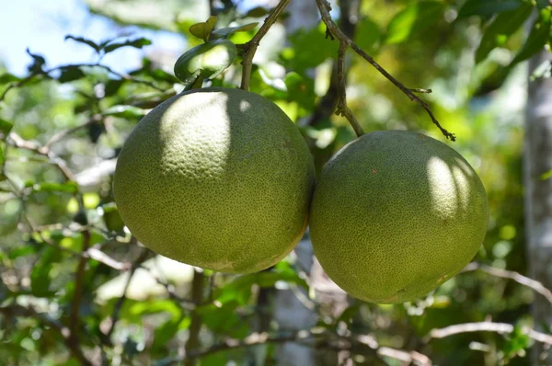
Operator: Before the grasp: does the large green pomelo at [215, 181] fit within a 9.5cm grip aperture?
Robot: No.
Operator: Estimate how far the green leaf at [205, 61] lies from the large green pomelo at [215, 181] in the physical scene. (in centimetres) Roughly is fine.
Robot: 10cm.
